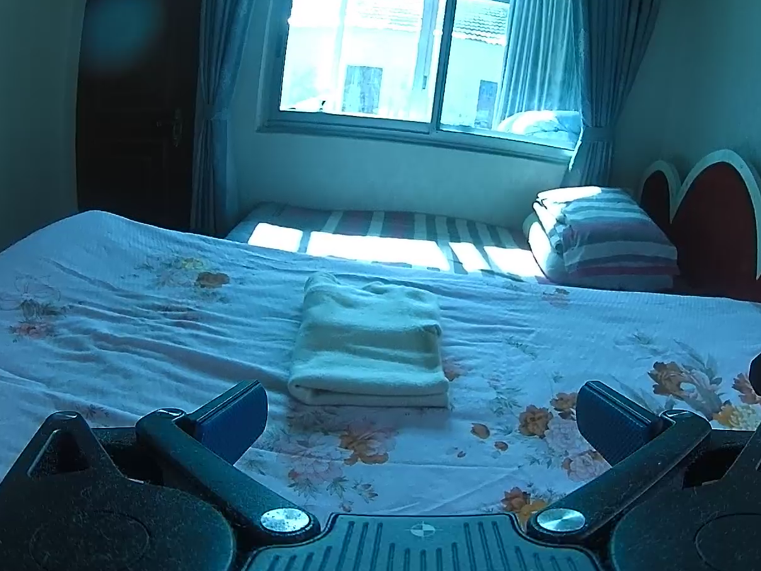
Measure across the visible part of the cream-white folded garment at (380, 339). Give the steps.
Actual span ≈ 17.9 cm
Edges: (296, 337), (440, 342)
Apparent span = √((440 − 296)² + (342 − 337)²) = 144 px
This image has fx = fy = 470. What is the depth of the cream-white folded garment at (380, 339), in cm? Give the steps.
Distance = focal length × actual span / apparent span = 470 × 17.9 / 144 = 58.4 cm
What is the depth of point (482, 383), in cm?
56.0
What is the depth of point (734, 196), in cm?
147.8
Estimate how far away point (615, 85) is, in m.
2.050
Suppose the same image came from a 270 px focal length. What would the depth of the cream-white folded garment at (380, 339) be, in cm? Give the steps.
Distance = focal length × actual span / apparent span = 270 × 17.9 / 144 = 33.6 cm
